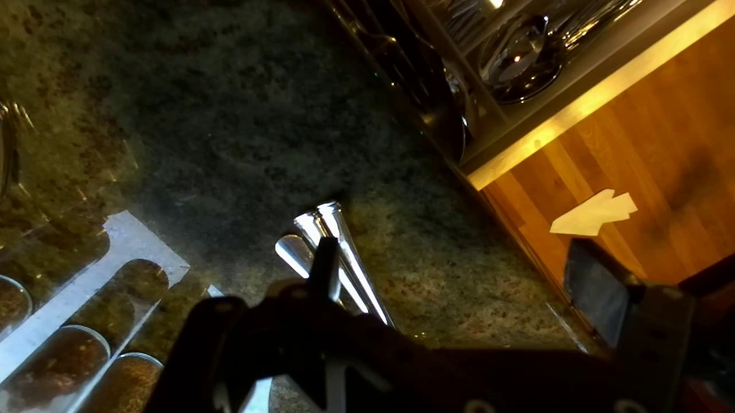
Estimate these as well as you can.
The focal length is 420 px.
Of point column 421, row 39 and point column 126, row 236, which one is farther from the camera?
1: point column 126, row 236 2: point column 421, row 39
2
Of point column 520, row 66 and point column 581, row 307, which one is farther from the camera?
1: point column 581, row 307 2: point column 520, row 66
2
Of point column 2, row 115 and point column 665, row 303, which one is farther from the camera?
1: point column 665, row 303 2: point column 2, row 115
2
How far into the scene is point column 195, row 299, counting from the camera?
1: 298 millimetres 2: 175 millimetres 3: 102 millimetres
1
